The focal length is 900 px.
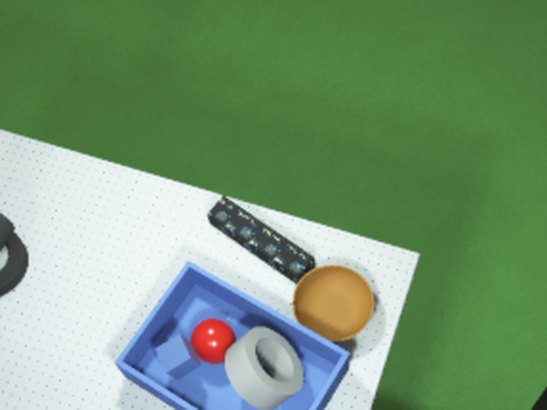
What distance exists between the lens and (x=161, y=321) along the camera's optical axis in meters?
1.441

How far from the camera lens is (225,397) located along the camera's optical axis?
1.409 m

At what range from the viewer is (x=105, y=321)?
1.485 m

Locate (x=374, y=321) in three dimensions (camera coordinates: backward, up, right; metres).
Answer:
(-1.455, -0.188, 0.162)

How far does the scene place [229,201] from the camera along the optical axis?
153.1cm

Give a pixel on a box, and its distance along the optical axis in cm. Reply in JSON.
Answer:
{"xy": [260, 239], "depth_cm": 149.4}

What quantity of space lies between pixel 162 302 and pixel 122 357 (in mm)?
106

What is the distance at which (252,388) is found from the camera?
1.300 metres

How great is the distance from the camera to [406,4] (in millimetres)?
2869

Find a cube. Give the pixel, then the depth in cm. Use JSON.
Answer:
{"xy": [178, 357], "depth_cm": 134.8}

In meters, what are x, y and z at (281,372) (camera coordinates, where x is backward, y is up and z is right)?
(-1.377, -0.258, 0.011)

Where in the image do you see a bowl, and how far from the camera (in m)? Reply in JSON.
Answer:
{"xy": [332, 302], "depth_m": 1.470}

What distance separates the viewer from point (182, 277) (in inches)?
56.40

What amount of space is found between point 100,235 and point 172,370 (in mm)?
327

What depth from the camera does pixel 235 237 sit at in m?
1.517
